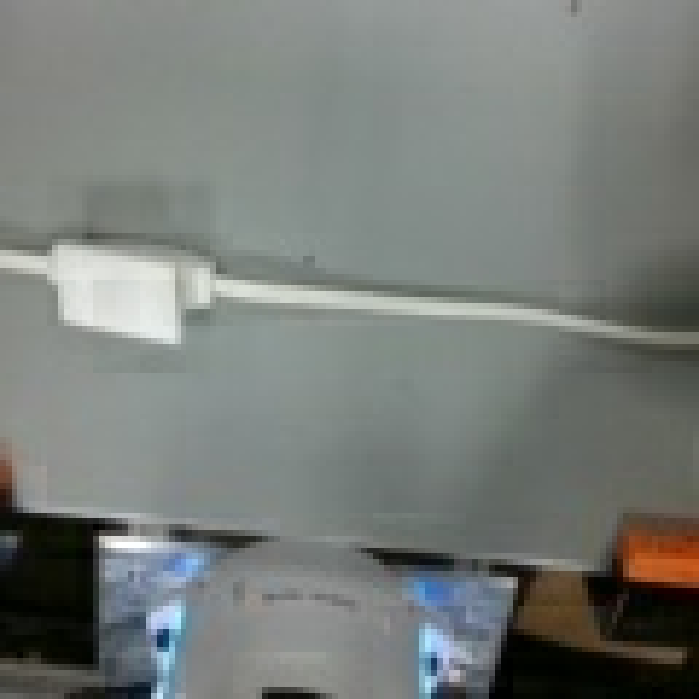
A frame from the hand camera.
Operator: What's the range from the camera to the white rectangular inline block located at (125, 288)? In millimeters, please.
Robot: The camera is separated from the white rectangular inline block located at (125, 288) by 304 mm.
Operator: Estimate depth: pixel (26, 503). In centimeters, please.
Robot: The camera sees pixel (26, 503) at a depth of 37.8 cm.
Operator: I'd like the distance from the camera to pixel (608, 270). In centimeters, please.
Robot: Seen from the camera, pixel (608, 270) lies at a depth of 32.6 cm.
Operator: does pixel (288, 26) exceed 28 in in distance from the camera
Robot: no
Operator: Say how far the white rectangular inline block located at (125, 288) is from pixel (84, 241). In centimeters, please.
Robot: The straight-line distance between the white rectangular inline block located at (125, 288) and pixel (84, 241) is 2.7 cm.
